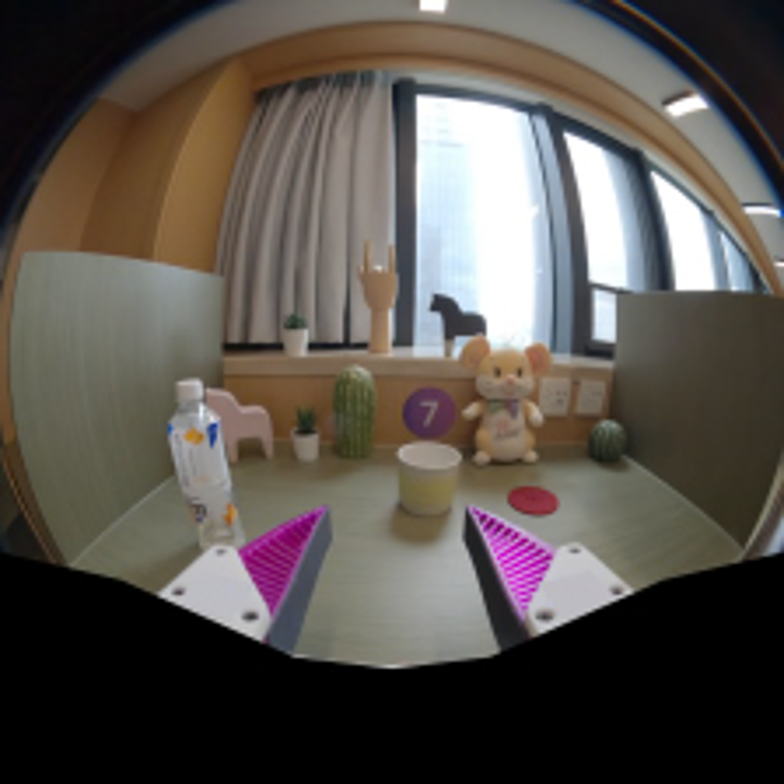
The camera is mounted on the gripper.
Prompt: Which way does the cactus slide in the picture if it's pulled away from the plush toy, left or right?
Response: left

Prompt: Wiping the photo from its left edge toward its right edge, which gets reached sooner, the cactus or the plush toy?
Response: the cactus

